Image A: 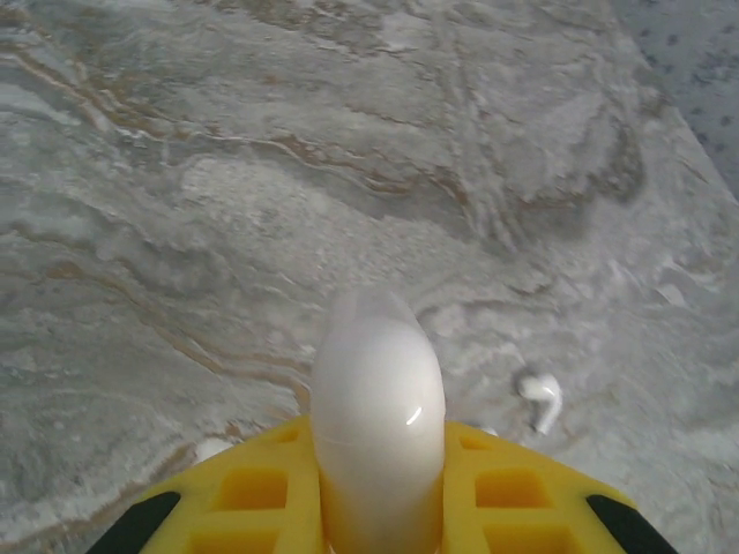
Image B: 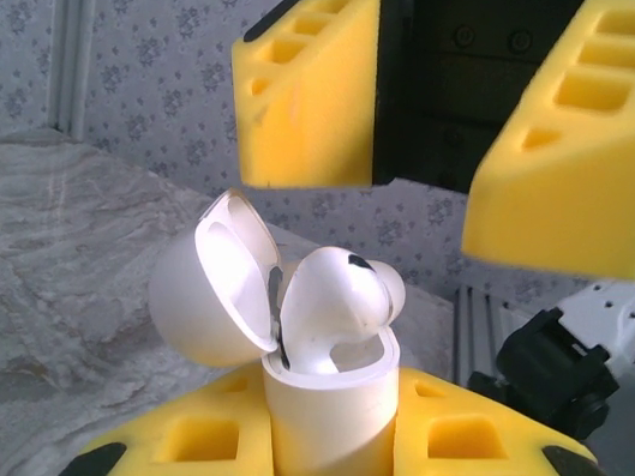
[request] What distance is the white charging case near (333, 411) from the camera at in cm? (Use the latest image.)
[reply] 6.5 cm
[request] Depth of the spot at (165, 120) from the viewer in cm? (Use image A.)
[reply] 20.5 cm
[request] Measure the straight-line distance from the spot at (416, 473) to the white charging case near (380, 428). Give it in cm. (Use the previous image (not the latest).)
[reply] 0.9 cm
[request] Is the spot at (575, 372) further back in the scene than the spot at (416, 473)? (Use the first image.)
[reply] yep
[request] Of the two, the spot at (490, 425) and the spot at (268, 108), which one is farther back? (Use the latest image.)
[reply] the spot at (268, 108)
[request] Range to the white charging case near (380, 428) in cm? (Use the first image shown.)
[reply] 6.3 cm
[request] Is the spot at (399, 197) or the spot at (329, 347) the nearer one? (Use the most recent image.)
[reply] the spot at (329, 347)
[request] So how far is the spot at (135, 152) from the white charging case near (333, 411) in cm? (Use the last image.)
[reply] 84.1 cm
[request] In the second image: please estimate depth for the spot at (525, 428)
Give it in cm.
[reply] 6.6 cm
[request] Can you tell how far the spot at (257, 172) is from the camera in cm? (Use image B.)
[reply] 9.7 cm
